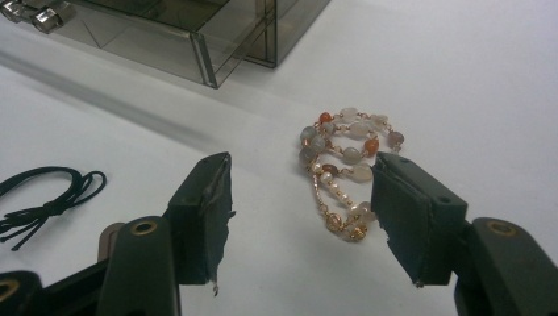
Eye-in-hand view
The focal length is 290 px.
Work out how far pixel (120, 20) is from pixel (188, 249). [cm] 12.1
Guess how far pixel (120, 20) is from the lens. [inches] 5.3
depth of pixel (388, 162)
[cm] 8.8
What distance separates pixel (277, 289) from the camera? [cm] 12.1
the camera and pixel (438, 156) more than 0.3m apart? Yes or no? No
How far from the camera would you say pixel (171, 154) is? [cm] 16.2
